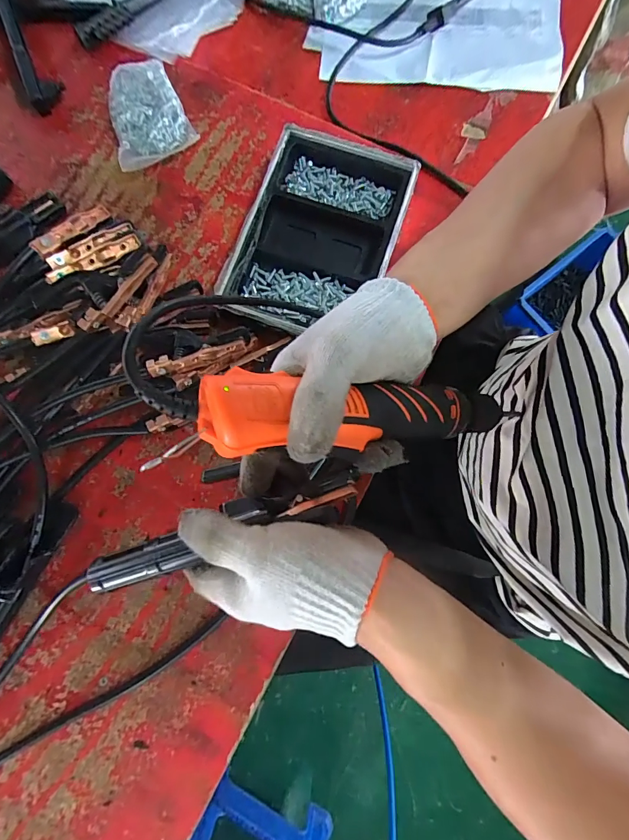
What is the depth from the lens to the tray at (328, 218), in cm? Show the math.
Opposite edges: (360, 144), (278, 329)
Actual size across the line of sight ~ 22.1 cm
Size in the image = sqrt((360 - 278)**2 + (329 - 144)**2) = 202 px
Focal length ~ 390 px
Distance from the camera = focal length * actual size / size in the image = 390 * 22.1 / 202 = 42.7 cm
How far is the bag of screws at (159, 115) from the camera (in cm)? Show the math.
Opposite edges: (117, 65), (164, 160)
Actual size across the line of sight ~ 12.5 cm
Size in the image = sqrt((164 - 117)**2 + (160 - 65)**2) = 106 px
Distance from the camera = focal length * actual size / size in the image = 390 * 12.5 / 106 = 46.0 cm
